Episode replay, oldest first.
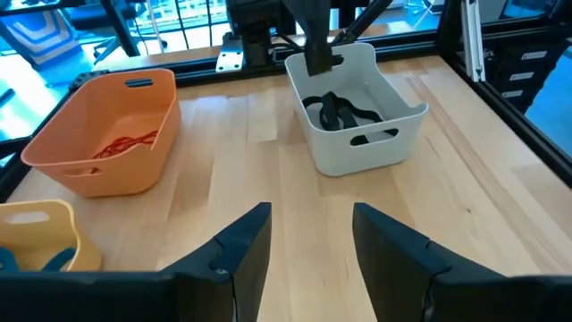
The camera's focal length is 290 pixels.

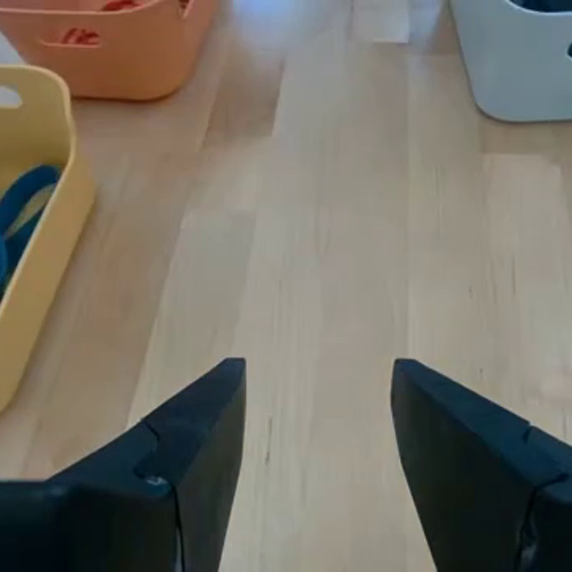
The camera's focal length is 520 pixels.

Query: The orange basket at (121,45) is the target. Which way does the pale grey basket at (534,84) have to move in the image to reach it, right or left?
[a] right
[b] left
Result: b
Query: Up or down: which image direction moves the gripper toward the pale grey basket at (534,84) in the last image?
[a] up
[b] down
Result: a
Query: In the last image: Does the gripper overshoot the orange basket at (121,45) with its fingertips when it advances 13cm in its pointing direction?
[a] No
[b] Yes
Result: a
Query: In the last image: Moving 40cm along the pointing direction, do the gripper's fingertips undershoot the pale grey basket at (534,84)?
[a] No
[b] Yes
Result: a
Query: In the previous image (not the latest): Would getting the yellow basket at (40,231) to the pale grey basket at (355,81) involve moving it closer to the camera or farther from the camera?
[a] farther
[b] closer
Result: a
